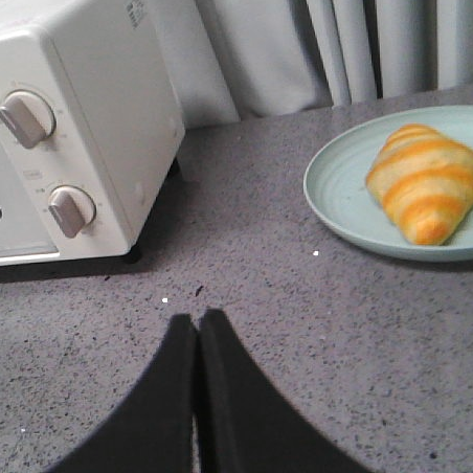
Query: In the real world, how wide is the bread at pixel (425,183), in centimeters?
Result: roughly 8.3 centimeters
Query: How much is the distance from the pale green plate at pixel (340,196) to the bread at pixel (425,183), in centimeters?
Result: Somewhere around 8.8 centimeters.
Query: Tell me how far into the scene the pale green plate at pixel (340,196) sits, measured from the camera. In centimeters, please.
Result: It's about 44.1 centimeters away.
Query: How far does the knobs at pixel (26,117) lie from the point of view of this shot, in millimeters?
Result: Depth: 344 millimeters.
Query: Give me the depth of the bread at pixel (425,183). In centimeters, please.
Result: Maybe 36.1 centimeters.
